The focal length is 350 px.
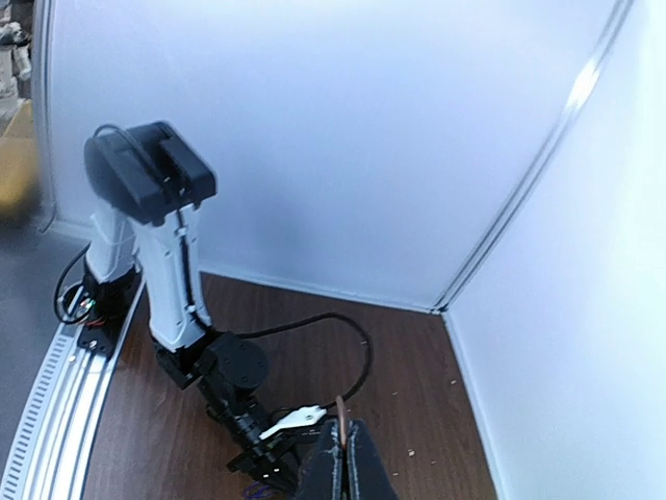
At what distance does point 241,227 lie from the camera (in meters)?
0.720

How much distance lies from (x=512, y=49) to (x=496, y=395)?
68.9cm

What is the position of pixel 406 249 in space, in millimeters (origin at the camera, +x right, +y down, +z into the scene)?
(156, 4, 798)

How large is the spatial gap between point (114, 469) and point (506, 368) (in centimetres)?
73.8

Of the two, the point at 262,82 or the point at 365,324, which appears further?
the point at 365,324

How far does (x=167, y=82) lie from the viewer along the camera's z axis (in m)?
0.516

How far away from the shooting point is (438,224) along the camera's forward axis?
76.0cm

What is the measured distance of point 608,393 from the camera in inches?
16.32

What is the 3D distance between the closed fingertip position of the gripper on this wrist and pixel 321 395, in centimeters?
54.5

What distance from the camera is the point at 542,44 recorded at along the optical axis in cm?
50.6

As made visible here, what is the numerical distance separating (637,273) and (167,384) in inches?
30.72

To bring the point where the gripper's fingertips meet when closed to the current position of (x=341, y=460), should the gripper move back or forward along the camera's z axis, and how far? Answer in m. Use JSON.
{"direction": "back", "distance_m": 0.018}

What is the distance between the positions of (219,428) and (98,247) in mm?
328

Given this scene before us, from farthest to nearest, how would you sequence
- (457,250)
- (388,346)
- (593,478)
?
(457,250) → (388,346) → (593,478)

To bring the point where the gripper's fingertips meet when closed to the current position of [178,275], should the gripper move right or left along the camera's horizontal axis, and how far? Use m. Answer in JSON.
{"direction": "left", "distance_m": 0.162}

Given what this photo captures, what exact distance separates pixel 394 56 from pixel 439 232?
40.1 centimetres

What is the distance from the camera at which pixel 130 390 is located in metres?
0.468

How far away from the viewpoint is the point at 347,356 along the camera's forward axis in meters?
0.683

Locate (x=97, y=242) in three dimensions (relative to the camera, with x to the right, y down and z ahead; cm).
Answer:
(-33.8, -0.8, 41.7)

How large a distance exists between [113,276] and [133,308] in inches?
6.36

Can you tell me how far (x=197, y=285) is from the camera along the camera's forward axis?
0.359m

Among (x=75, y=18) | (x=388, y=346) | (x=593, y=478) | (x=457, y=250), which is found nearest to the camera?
(x=593, y=478)

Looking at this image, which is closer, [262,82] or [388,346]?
[262,82]

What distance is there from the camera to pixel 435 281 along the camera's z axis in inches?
34.53

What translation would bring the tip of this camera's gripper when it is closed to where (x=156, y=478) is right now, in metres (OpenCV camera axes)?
(-0.261, 0.275, 0.291)

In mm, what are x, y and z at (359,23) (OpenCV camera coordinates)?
(34, -359, 486)

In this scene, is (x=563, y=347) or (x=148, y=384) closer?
(x=148, y=384)
